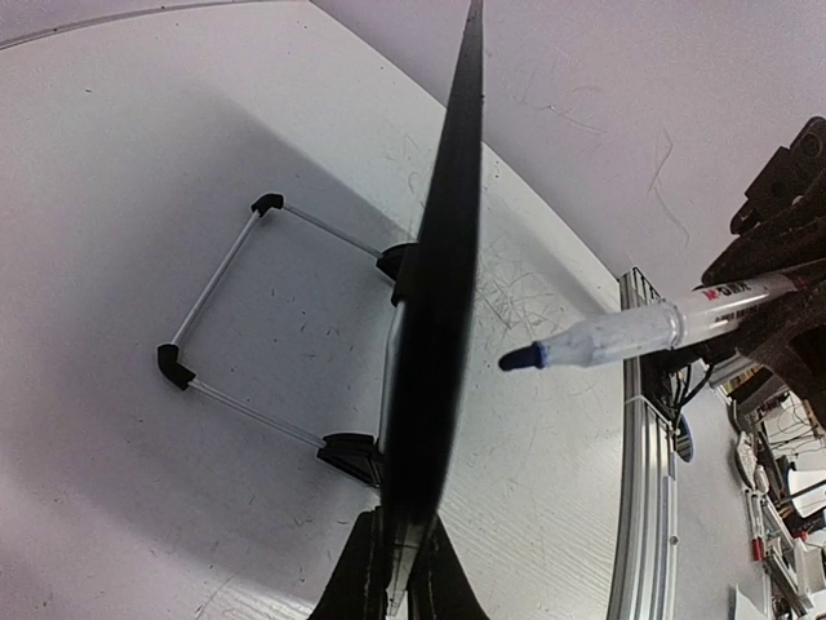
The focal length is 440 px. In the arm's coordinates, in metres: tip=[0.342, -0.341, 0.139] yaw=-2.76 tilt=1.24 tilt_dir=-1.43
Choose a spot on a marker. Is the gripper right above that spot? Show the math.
Marker: pixel (710, 313)
Where the gripper would land: (248, 562)
Gap right in the picture ≈ 0.019 m
Gap up in the picture ≈ 0.020 m
Picture right, in the arm's axes = (cos(yaw), sin(yaw)) = (cos(-2.76), sin(-2.76)) = (-0.928, -0.372)
Picture up, in the arm's axes = (-sin(yaw), cos(yaw)) = (0.372, -0.928)
Move = gap right * picture right + gap up * picture up = 0.019 * (-0.928, -0.372) + 0.020 * (0.372, -0.928) = (-0.010, -0.026) m
New position = tip + move = (0.342, -0.341) + (-0.010, -0.026) = (0.332, -0.367) m
Distance to move = sqrt((-0.010)^2 + (-0.026)^2) = 0.028 m
Lined up (within 0.02 m)? 0.028 >= 0.02, so no
